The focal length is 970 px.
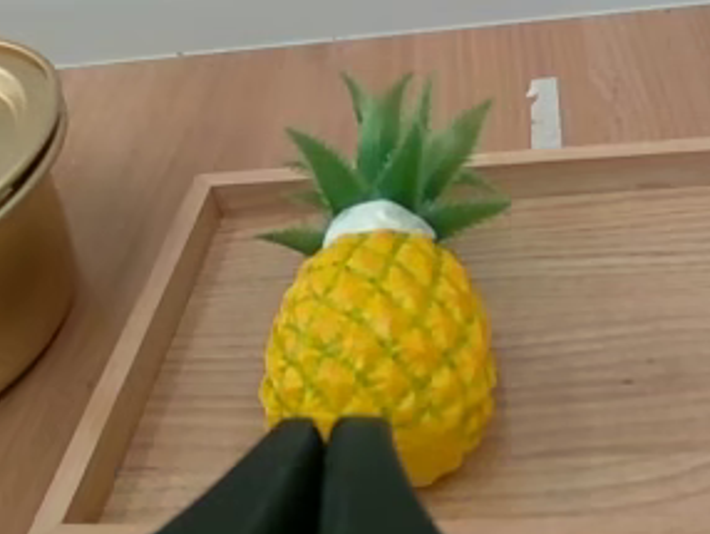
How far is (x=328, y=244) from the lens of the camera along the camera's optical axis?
0.27m

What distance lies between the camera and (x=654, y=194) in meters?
0.33

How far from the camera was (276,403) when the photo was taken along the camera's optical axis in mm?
235

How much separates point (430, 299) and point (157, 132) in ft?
0.82

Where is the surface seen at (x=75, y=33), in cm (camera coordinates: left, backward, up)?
(14.5, -50.7, 12.2)

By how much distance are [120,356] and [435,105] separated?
190mm

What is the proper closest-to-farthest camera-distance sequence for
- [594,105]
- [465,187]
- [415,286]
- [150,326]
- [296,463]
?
[296,463]
[415,286]
[150,326]
[465,187]
[594,105]

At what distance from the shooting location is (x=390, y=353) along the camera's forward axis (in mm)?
221

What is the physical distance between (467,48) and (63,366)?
23.7cm

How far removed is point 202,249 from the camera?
35.0 cm

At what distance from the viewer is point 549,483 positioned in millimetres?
249

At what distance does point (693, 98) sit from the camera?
386 mm

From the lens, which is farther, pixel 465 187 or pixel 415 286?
pixel 465 187

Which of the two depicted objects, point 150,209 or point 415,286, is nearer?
point 415,286

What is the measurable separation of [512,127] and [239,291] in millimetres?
138

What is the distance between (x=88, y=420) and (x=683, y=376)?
167 millimetres

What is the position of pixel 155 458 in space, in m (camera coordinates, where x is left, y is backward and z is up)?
(0.056, -0.283, -0.054)

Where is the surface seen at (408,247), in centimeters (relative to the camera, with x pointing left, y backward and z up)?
(-1.4, -24.7, 0.5)

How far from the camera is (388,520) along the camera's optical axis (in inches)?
3.57

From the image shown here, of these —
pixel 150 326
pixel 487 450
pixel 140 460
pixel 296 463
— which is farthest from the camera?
pixel 150 326

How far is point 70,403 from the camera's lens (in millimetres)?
321

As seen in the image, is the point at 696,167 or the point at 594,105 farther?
the point at 594,105

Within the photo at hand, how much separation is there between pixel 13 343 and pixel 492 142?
195 mm
